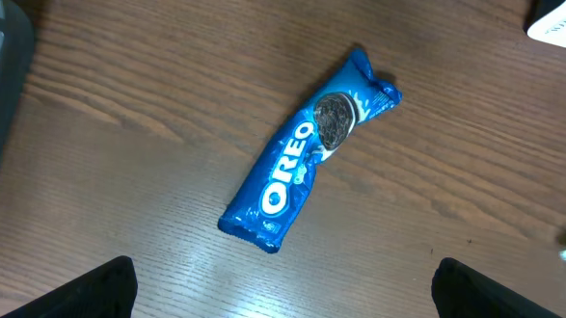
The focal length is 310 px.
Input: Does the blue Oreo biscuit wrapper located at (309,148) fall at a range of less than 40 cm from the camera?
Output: Yes.
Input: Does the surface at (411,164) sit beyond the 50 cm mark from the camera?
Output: No.
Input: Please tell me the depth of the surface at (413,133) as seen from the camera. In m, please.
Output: 0.296 m.
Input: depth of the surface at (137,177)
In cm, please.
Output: 29.3 cm.
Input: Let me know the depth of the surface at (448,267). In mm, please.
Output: 88 mm.
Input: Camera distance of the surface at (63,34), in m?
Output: 0.287 m.
